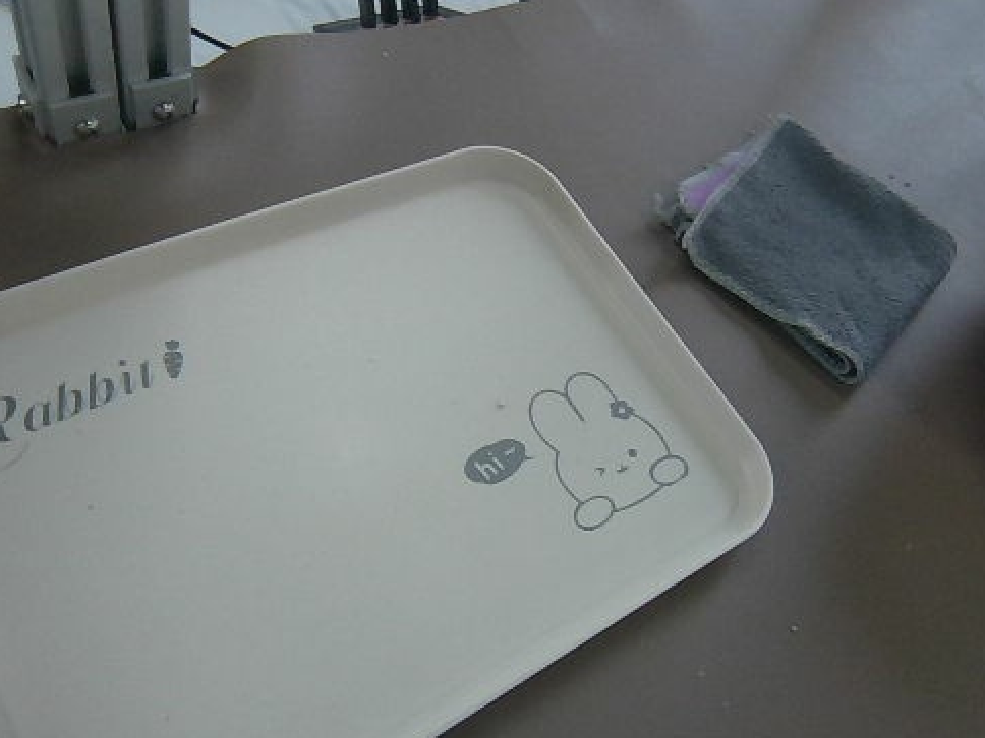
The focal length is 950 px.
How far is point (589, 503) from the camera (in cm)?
38.4
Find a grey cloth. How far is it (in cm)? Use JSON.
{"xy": [798, 232], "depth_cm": 48.0}
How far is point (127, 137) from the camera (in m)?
0.409
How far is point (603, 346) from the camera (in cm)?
42.3
